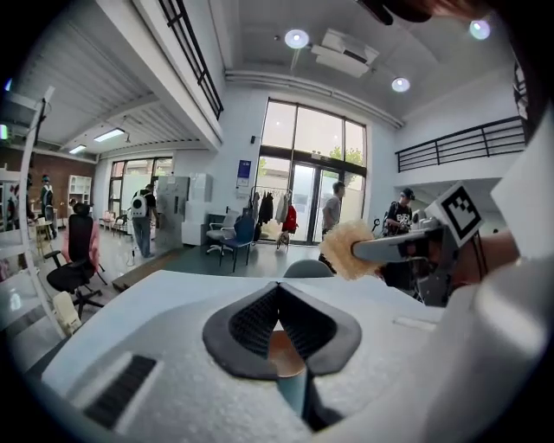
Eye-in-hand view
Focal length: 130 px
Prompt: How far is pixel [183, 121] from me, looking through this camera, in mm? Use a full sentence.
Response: The range from the camera to pixel [183, 121] is 1651 millimeters.

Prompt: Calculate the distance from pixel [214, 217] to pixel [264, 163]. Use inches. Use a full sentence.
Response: The estimated distance from pixel [264, 163] to pixel [214, 217] is 77.1 inches.

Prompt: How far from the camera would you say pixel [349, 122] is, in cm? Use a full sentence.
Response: Pixel [349, 122] is at a depth of 370.6 centimeters.

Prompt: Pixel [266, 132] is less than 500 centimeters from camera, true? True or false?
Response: True

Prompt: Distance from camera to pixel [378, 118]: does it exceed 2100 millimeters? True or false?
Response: True

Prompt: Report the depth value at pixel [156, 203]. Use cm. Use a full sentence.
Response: The z-distance from the camera to pixel [156, 203] is 248.8 centimeters.

